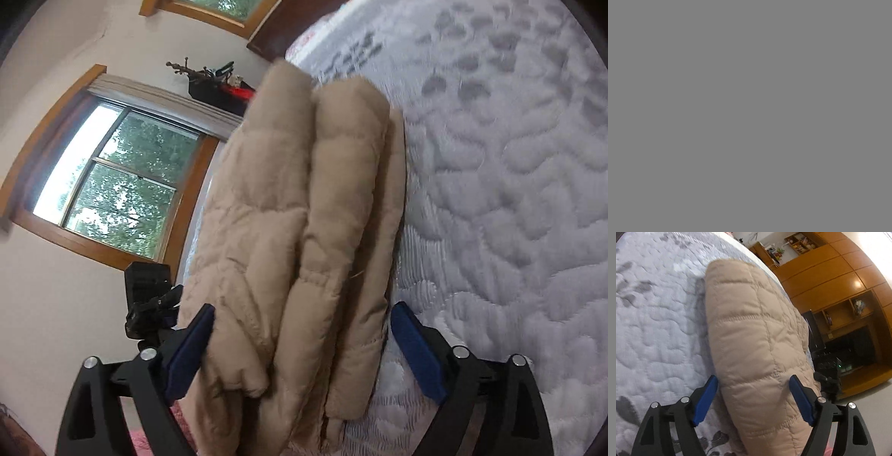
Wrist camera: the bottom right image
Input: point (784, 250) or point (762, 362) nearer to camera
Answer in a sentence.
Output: Comparing how far point (784, 250) and point (762, 362) are from the camera, the nearer is point (762, 362).
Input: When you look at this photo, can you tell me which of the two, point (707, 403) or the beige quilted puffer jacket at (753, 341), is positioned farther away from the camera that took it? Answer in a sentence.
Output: Seen from the camera, of point (707, 403) and the beige quilted puffer jacket at (753, 341) the further one is the beige quilted puffer jacket at (753, 341).
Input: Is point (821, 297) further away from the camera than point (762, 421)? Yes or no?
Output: yes
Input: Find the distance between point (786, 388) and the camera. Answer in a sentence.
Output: From where the picture was taken, point (786, 388) is about 12.5 centimeters away.
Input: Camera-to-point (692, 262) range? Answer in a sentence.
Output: From the viewpoint of this photo, point (692, 262) is 14.0 centimeters away.
